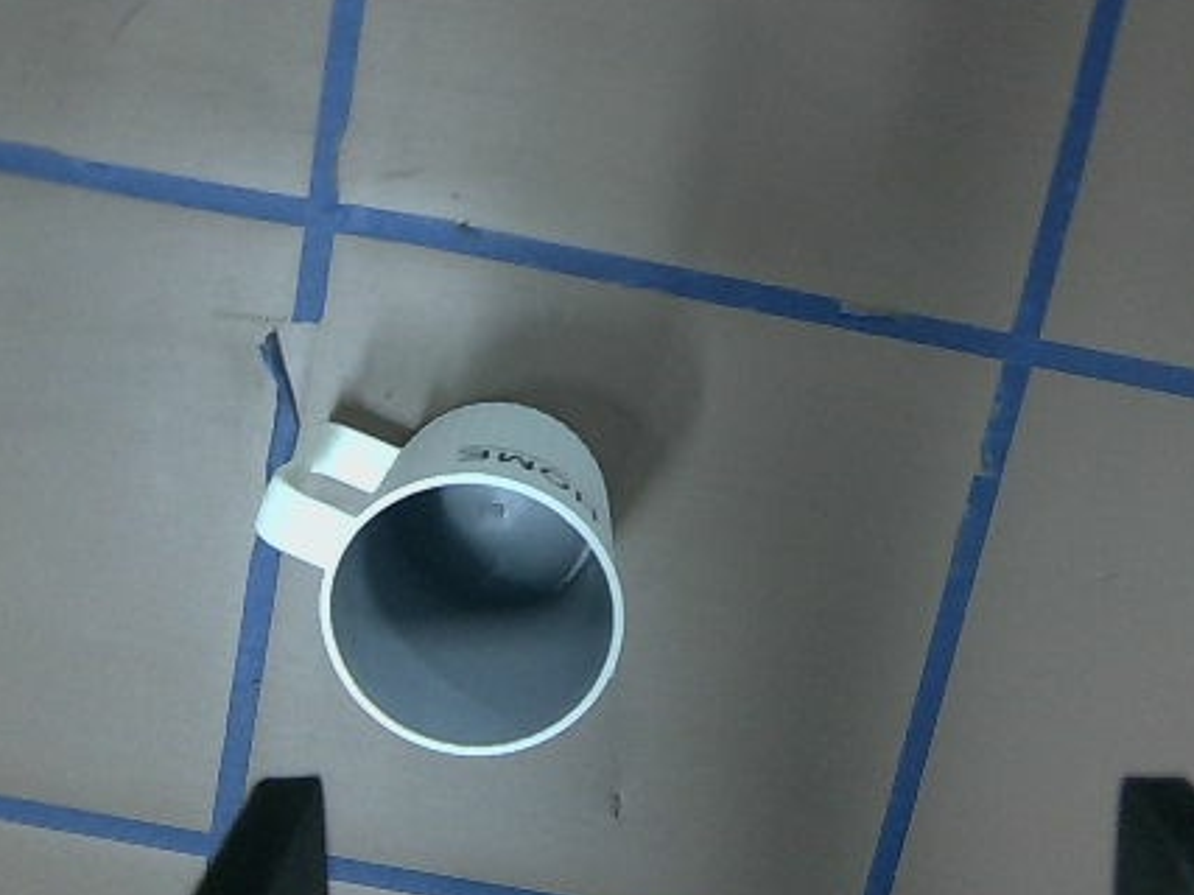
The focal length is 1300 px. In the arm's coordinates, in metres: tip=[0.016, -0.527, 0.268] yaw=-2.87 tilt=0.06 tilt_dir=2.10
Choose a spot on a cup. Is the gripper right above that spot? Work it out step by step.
Cup: at (471, 597)
Spot straight below the gripper: (639, 366)
Offset right in the picture: about -0.061 m
Offset up in the picture: about -0.080 m
Picture right, in the arm's axes = (cos(yaw), sin(yaw)) = (cos(-2.87), sin(-2.87)) = (-0.963, -0.268)
Picture up, in the arm's axes = (-sin(yaw), cos(yaw)) = (0.268, -0.963)
Move = offset right * picture right + offset up * picture up = -0.061 * (-0.963, -0.268) + (-0.080) * (0.268, -0.963) = (0.037, 0.093) m
Target = tip + move = (0.016, -0.527) + (0.037, 0.093) = (0.053, -0.434) m
Length of the move = sqrt(0.037^2 + 0.093^2) = 0.100 m
Lined up (within 0.02 m)? 0.100 >= 0.02, so no
